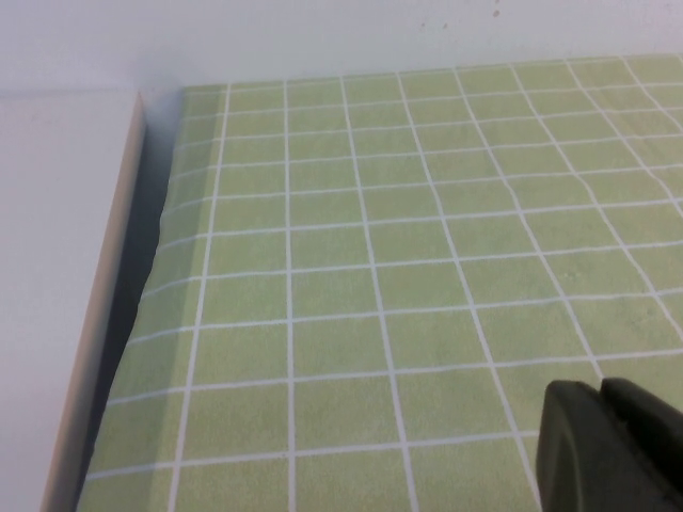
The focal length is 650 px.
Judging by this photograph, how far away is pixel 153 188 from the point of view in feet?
2.011

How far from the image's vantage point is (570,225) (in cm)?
42.8

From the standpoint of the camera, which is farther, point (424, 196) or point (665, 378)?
point (424, 196)

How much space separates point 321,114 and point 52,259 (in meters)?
0.256

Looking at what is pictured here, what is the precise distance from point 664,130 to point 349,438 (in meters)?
0.389

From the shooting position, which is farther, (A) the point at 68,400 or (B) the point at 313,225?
(B) the point at 313,225

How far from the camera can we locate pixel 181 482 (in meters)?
0.288

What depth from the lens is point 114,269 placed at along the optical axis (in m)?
0.440

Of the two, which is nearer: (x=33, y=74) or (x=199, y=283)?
(x=199, y=283)

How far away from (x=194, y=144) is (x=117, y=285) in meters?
0.137

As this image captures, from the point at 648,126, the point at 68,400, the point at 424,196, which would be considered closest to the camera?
the point at 68,400

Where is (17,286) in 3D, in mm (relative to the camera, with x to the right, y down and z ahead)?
(-197, 10, 401)

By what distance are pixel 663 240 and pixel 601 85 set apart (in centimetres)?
23.1

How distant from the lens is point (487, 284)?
1.260 feet

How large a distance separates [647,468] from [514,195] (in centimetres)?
39.2

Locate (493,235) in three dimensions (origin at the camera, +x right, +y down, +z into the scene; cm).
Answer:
(10.1, -2.3, 42.1)

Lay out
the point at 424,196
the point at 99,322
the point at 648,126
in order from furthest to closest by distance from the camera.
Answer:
the point at 648,126 → the point at 424,196 → the point at 99,322

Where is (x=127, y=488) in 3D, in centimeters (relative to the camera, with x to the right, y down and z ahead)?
(-9.2, 9.6, 28.7)

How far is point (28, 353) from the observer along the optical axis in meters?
0.358

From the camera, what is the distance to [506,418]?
310mm

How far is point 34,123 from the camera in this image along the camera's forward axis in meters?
0.567

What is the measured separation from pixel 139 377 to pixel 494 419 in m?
0.180

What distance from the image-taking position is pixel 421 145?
516 millimetres
